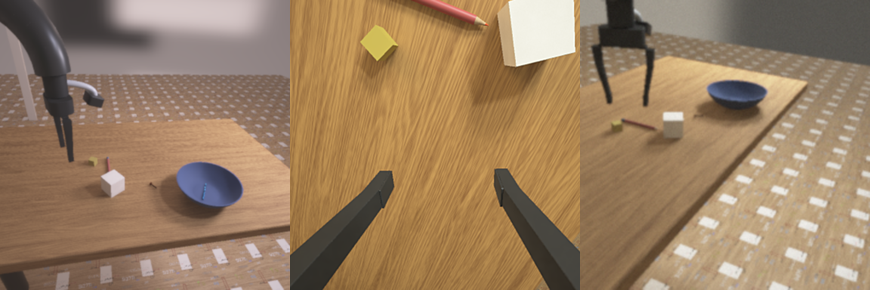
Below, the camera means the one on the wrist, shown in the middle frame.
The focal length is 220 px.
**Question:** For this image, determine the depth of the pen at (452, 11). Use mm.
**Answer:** Around 192mm.

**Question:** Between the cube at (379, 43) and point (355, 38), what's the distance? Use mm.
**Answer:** About 36mm apart.

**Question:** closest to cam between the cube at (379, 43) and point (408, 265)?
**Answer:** The cube at (379, 43) is nearer.

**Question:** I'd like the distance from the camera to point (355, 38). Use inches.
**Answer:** It's 8.5in away.

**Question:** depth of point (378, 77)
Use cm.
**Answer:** The camera is 22.8cm from point (378, 77).

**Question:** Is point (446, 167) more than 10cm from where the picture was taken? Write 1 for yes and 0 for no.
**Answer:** 1

